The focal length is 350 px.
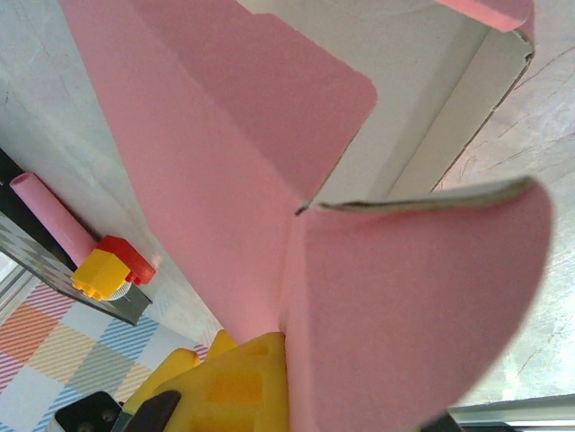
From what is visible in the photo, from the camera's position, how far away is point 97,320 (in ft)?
2.342

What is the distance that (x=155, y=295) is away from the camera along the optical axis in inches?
20.17

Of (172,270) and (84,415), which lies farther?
(172,270)

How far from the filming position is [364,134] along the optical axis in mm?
147

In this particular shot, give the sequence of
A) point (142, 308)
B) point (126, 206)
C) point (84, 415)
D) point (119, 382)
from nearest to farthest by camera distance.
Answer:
point (84, 415), point (126, 206), point (142, 308), point (119, 382)

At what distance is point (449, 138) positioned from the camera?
133mm

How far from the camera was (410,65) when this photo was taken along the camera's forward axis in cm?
11.8

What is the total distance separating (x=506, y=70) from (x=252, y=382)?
11.5cm

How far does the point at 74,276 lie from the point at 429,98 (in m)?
0.368

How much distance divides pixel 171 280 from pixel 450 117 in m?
0.373

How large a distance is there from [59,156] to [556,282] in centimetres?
34.3

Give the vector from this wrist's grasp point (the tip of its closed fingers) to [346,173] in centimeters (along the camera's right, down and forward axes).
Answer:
(2.9, -5.6, 7.6)

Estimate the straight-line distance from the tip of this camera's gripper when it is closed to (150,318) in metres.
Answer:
0.722

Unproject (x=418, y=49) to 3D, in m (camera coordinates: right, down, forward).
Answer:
(0.044, -0.054, 0.113)

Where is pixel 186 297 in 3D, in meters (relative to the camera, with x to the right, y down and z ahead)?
(-0.125, 0.103, 0.455)

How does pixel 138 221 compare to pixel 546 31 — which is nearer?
pixel 546 31

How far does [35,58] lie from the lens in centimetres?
19.8

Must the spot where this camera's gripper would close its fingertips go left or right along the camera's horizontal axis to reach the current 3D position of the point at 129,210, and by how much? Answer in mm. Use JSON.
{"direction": "left", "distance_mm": 137}

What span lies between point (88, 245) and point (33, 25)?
0.260 metres

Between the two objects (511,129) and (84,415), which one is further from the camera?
(84,415)

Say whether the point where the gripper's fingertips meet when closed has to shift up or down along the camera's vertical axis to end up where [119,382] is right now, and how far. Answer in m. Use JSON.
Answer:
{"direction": "down", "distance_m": 0.280}

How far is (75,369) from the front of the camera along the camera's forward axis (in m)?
0.664

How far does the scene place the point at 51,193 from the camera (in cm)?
35.0

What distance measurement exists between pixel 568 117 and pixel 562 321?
13.3 centimetres

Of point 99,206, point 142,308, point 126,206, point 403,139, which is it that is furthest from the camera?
point 142,308

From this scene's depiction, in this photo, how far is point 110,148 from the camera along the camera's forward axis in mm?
241

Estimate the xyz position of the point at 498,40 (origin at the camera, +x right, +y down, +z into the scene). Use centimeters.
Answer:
(6.3, -5.2, 10.2)
